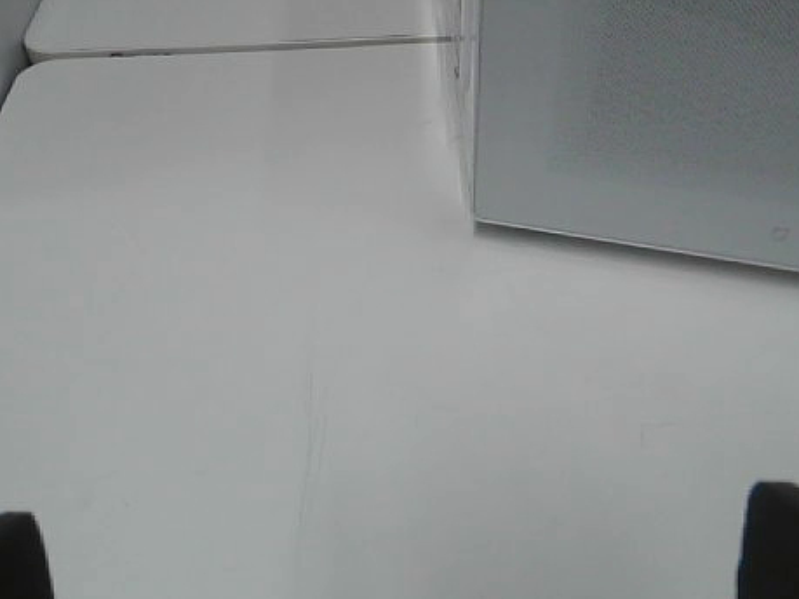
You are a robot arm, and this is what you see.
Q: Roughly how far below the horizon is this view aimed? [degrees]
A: Approx. 45°.
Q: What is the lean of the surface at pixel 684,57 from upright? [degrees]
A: Approx. 6°.
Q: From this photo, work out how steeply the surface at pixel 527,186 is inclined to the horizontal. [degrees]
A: Approx. 89°.
